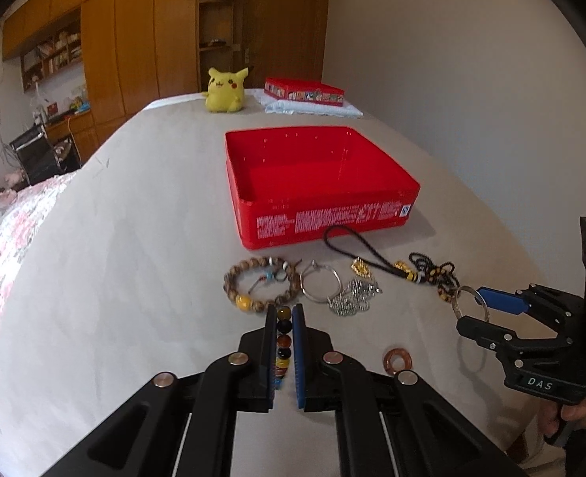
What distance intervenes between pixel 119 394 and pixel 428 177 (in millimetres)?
639

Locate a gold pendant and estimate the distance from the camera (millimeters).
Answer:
(361, 267), 270 millimeters

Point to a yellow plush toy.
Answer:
[226, 90]

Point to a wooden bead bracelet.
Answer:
(262,286)

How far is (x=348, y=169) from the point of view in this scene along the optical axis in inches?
17.82

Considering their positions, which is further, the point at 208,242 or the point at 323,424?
the point at 208,242

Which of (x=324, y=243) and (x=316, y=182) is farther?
(x=316, y=182)

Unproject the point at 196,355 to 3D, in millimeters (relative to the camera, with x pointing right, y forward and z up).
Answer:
(-85, 185, -103)

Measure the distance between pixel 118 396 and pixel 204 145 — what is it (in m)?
0.495

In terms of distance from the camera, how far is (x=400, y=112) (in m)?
1.349

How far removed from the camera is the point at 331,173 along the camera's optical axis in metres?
0.431

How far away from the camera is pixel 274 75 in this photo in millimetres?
2277

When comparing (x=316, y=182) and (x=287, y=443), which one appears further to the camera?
(x=316, y=182)

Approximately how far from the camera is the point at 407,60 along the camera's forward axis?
1108 mm

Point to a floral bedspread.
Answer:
(3, 248)

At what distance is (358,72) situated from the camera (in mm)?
1684

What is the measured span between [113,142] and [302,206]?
0.652 metres

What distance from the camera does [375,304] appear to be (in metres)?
0.239

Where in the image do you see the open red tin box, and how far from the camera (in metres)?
(323, 220), 0.283 metres

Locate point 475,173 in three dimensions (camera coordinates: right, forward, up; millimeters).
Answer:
(892, 905, 325)

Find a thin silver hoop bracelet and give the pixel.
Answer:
[321, 286]

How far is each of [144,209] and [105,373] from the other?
0.249 m

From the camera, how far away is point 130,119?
0.705 metres
